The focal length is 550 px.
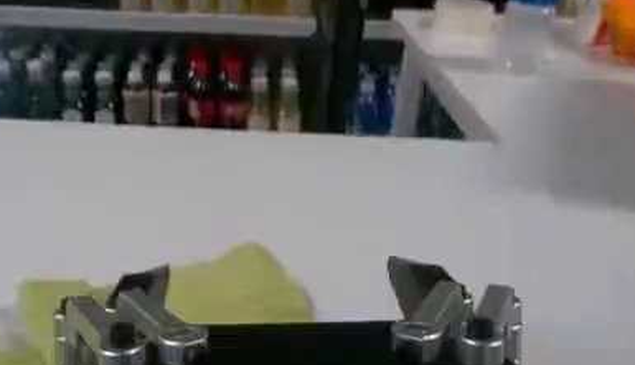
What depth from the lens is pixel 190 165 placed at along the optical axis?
1.471 ft

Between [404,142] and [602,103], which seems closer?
[404,142]

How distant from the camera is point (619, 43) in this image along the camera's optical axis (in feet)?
2.776

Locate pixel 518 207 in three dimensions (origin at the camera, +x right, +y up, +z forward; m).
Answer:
(0.155, -0.019, 0.441)

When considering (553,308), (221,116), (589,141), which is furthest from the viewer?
(221,116)

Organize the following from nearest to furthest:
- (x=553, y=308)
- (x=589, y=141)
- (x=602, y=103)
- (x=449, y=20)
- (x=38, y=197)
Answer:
(x=553, y=308) < (x=38, y=197) < (x=589, y=141) < (x=602, y=103) < (x=449, y=20)

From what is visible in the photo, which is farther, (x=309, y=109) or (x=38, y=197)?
(x=309, y=109)

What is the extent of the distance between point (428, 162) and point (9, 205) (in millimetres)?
341

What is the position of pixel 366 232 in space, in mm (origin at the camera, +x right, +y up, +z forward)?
(34, -34, 389)

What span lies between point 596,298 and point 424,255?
4.11 inches

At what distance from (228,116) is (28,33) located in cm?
58.1

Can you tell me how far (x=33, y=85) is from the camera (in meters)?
1.163

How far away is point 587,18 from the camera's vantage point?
0.936 metres

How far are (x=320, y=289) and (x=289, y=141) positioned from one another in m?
0.201

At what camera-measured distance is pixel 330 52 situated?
110.7 centimetres

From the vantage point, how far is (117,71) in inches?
49.04

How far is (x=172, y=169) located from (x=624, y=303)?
1.080 ft

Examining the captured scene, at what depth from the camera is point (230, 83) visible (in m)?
1.216

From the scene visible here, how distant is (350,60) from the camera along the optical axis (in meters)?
1.123

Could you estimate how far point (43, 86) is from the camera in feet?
3.850

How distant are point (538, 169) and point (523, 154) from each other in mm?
30

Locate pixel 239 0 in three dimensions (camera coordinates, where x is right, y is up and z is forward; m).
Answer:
(-0.167, 0.388, 1.144)

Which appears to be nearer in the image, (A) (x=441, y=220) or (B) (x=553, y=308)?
(B) (x=553, y=308)
